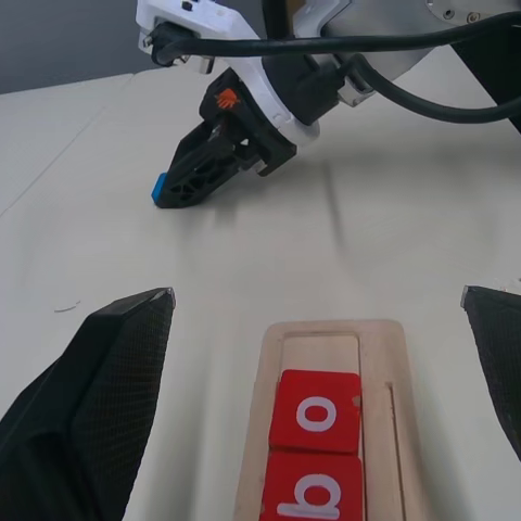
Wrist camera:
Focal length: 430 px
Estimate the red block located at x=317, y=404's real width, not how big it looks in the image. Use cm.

Maybe 3.1 cm.

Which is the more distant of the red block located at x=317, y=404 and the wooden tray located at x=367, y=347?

The wooden tray, by depth.

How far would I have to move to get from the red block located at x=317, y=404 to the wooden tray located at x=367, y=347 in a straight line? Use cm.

3.6 cm or so.

